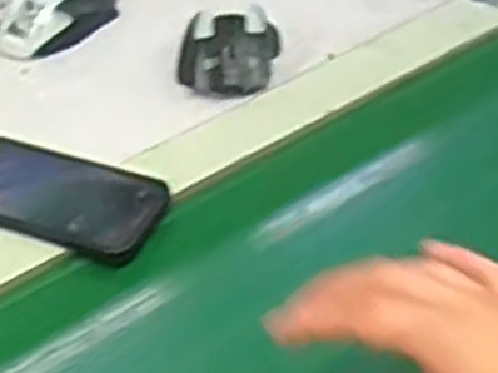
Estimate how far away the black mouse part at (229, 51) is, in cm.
76.1
